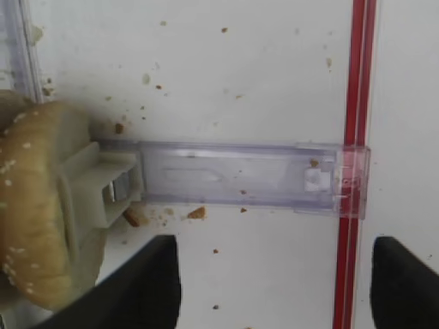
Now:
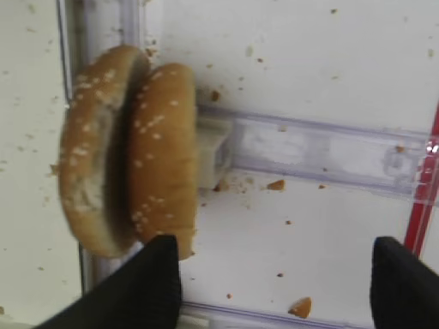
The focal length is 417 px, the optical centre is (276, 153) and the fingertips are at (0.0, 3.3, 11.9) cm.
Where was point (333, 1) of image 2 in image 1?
[221, 20]
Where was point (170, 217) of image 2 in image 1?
[35, 267]
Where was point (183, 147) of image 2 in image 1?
[38, 191]
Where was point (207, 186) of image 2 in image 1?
[101, 225]
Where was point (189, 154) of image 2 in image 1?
[46, 198]
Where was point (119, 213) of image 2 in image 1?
out of view
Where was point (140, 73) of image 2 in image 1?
[7, 116]
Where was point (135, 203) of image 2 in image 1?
[1, 255]
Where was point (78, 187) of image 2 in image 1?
out of view
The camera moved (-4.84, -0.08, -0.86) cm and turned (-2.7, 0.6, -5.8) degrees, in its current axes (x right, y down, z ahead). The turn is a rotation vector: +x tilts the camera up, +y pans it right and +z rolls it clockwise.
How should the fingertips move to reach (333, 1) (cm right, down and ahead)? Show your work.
In image 1: (221, 20)
Lens distortion: small
With the camera's turn undone = (221, 20) rotated by (2.7, -0.6, 5.8) degrees = (231, -7)
Parallax in x = 231 − 333 = -102 px
Pixels from centre = 231 − 276 = -45 px
Depth = (focal length × move right − pixels from centre × move ahead) ÷ parallax = (417 × (-4.84) − (-45) × (-0.86)) ÷ (-102) = (-2018.28 − 38.7) ÷ (-102) = -2056.98 ÷ (-102) = 20.2 cm
Right of the camera = (x − centre x) × depth ÷ focal length = (333 − 276) × 20.2 ÷ 417 = 2.8 cm
Down from the camera = (y − centre y) × depth ÷ focal length = (1 − 153) × 20.2 ÷ 417 = -7.4 cm
Offset = (right, down, depth) − fingertips = (2.8, -7.4, 20.2) − (0.0, 3.3, 11.9) = (2.8, -10.7, 8.3) cm
Between the fingers? no
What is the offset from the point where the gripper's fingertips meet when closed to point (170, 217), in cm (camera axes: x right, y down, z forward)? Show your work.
In image 1: (35, 267)
Lens distortion: small
With the camera's turn undone = (35, 267) rotated by (2.7, -0.6, 5.8) degrees = (22, 222)
Parallax in x = 22 − 170 = -148 px
Pixels from centre = 22 − 276 = -254 px
Depth = (focal length × move right − pixels from centre × move ahead) ÷ parallax = (417 × (-4.84) − (-254) × (-0.86)) ÷ (-148) = (-2018.28 − 218.44) ÷ (-148) = -2236.72 ÷ (-148) = 15.1 cm
Right of the camera = (x − centre x) × depth ÷ focal length = (170 − 276) × 15.1 ÷ 417 = -3.8 cm
Down from the camera = (y − centre y) × depth ÷ focal length = (217 − 153) × 15.1 ÷ 417 = 2.3 cm
Offset = (right, down, depth) − fingertips = (-3.8, 2.3, 15.1) − (0.0, 3.3, 11.9) = (-3.8, -1.0, 3.2) cm
Between the fingers? no
